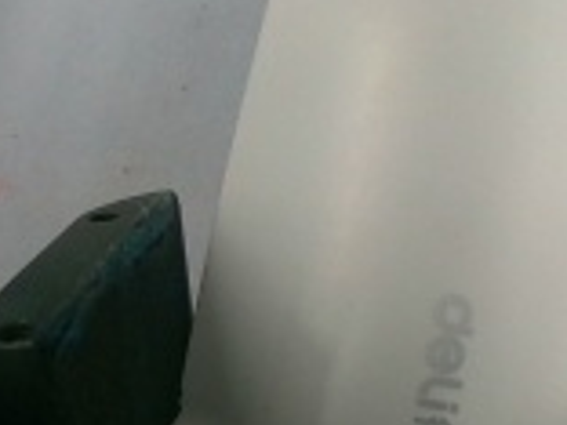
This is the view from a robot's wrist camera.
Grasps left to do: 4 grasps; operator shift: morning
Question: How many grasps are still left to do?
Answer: 4 grasps

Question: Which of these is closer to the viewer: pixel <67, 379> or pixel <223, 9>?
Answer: Pixel <67, 379>.

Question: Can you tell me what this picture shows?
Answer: A blurry close-up shows a smooth off-white object with grey lettering beside a dark wedge-shaped gripper finger, against a pale grey surface.

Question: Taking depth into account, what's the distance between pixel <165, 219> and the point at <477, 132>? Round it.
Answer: 4 centimetres.

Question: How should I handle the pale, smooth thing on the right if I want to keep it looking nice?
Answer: Hold it gently with clean hands so its pale surface doesn't get marked.

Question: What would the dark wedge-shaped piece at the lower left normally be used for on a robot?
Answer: gripping objects

